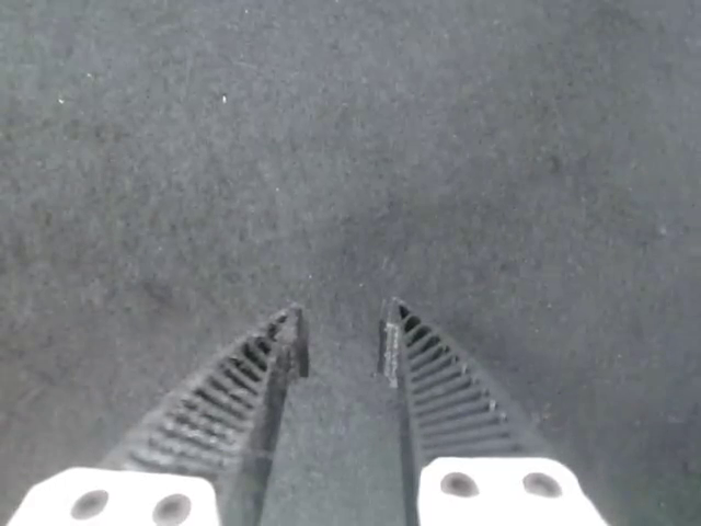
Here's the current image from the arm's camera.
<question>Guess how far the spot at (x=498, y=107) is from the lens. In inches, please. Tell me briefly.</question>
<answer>The range from the camera to the spot at (x=498, y=107) is 5.9 inches.</answer>
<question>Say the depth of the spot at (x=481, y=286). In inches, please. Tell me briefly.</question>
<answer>The spot at (x=481, y=286) sits 5.9 inches from the camera.</answer>
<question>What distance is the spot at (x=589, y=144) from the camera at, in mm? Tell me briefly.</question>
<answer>From the lens, the spot at (x=589, y=144) is about 149 millimeters away.</answer>
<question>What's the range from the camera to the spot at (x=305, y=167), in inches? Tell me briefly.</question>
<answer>Along the camera's viewing axis, the spot at (x=305, y=167) is 5.9 inches out.</answer>
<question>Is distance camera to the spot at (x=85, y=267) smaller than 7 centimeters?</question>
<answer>No</answer>
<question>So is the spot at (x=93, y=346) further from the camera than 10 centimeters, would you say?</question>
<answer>Yes</answer>
